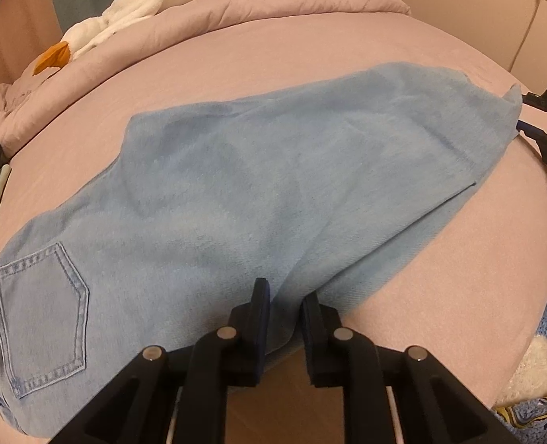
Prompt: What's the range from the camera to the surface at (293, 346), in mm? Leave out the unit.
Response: 107

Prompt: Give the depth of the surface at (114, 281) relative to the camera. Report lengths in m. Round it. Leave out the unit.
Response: 0.13

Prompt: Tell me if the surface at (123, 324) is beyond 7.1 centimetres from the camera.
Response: Yep.

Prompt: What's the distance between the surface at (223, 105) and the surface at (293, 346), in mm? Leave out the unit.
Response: 184

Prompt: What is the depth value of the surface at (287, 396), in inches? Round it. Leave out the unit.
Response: 4

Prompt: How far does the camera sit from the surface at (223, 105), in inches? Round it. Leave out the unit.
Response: 7

